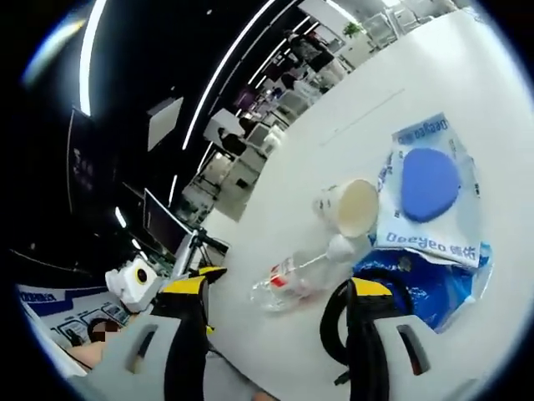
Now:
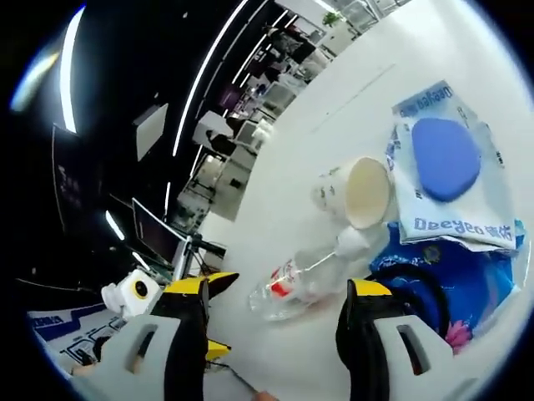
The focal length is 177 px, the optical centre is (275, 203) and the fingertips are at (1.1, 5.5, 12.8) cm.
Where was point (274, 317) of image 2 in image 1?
[270, 307]
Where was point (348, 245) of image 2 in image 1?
[336, 249]
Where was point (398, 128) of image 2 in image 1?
[393, 154]
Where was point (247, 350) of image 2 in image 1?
[241, 337]
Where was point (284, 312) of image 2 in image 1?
[280, 302]
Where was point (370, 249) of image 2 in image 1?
[354, 254]
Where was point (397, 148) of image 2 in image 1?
[389, 172]
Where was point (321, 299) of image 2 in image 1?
[312, 293]
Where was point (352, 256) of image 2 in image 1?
[339, 259]
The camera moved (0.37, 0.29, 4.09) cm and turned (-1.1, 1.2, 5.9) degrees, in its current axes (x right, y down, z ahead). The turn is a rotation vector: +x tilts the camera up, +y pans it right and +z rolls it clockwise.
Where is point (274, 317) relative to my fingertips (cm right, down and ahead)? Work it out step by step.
Same point in image 1: (270, 307)
Lens distortion: too large to triangulate
Depth: about 22.5 cm
Right of the camera: about -0.3 cm
Down from the camera: about 17.0 cm
From the fingertips = (right, down, depth) - fingertips = (-0.3, 17.0, 22.5) - (1.1, 5.5, 12.8) = (-1.4, 11.5, 9.7) cm
Between the fingers? no
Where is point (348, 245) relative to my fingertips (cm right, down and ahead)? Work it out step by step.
Same point in image 1: (336, 249)
Lens distortion: small
Corrected for the turn = (336, 249) rotated by (1.1, -1.2, -5.9) degrees = (336, 239)
Disparity in x = 336 - 348 = -12 px
Pixels from centre = 336 - 275 = 61 px
Depth = (focal length * move right - pixels from centre * move ahead) / disparity = (177 * 0.37 - 61 * 4.09) / (-12) = (65.49 - 249.49) / (-12) = -184 / (-12) = 15.3 cm
Right of the camera: about 6.8 cm
Down from the camera: about 3.9 cm
From the fingertips = (right, down, depth) - fingertips = (6.8, 3.9, 15.3) - (1.1, 5.5, 12.8) = (5.7, -1.6, 2.5) cm
Between the fingers? no
